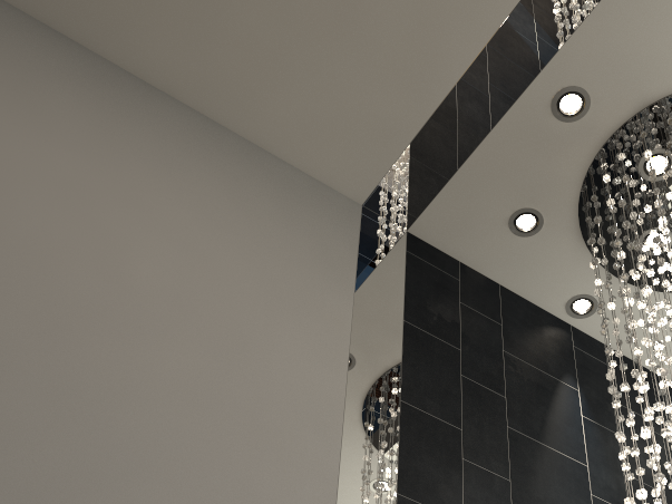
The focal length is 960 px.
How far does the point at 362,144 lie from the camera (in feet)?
17.1

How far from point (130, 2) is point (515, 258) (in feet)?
7.84

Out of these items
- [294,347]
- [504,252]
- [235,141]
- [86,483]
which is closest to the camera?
[86,483]

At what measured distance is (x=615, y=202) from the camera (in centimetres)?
531

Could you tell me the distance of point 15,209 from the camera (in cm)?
403

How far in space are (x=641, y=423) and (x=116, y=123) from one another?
10.9ft

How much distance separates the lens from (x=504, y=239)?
552 cm

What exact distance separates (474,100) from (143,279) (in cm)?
192

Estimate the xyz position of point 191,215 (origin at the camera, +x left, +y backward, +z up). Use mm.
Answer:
(663, -4598, 152)

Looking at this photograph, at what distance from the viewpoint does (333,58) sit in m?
4.95

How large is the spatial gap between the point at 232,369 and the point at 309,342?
0.50 meters

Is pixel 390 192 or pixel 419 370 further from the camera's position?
pixel 390 192

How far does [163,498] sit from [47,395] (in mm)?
556

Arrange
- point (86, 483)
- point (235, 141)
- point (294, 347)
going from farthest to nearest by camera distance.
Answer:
point (235, 141)
point (294, 347)
point (86, 483)

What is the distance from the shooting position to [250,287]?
4488mm

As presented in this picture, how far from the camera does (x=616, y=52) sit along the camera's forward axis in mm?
4815

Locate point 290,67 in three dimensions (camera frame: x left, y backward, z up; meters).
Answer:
(0.22, -4.99, 0.86)

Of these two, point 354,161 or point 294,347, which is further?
point 354,161

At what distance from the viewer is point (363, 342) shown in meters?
4.67

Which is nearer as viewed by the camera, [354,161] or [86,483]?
[86,483]

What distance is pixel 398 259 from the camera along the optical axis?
5301 millimetres

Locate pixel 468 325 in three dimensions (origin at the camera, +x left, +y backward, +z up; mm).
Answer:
(-720, -5261, -391)

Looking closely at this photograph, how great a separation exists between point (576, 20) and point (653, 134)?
74 cm
